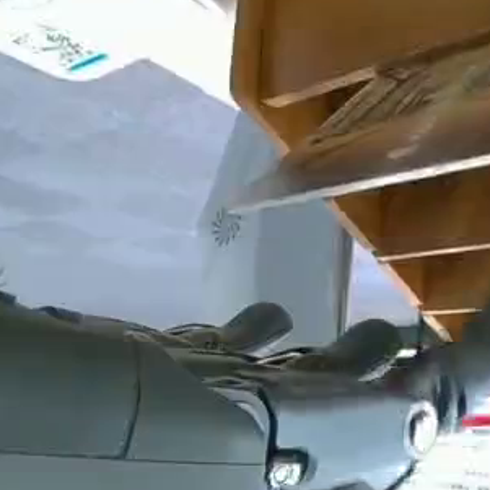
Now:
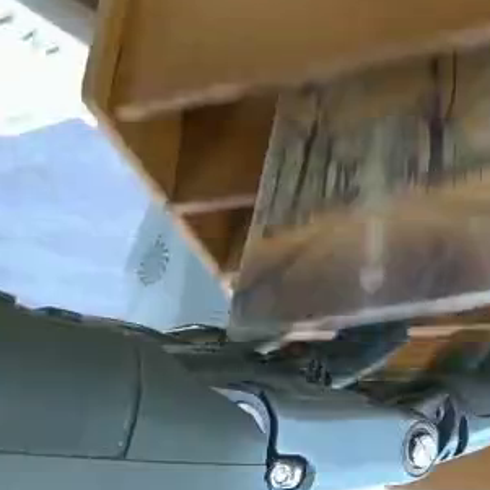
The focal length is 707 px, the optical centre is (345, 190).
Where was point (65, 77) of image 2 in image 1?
[159, 16]
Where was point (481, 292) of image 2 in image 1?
moved
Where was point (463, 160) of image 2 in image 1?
moved
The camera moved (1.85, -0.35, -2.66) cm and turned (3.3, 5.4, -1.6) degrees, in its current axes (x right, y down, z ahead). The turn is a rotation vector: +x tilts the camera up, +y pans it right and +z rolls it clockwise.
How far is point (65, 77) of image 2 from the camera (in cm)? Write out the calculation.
Match in image 1: (159, 16)
Lens distortion: small
Without the rotation = (159, 16) rotated by (-3.3, -5.4, 1.6) degrees = (93, 48)
Disparity in y = 48 - 77 = -29 px
Pixels from centre = 48 - 190 = -142 px
Depth = (focal length × move down - pixels from centre × move ahead) / disparity = (707 × (-0.35) - (-142) × (-2.66)) / (-29) = (-247.45 - 377.72) / (-29) = -625.17 / (-29) = 21.6 cm
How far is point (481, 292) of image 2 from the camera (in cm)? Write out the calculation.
Match in image 1: it moved, so can't triangulate
Depth ≈ 9.8 cm
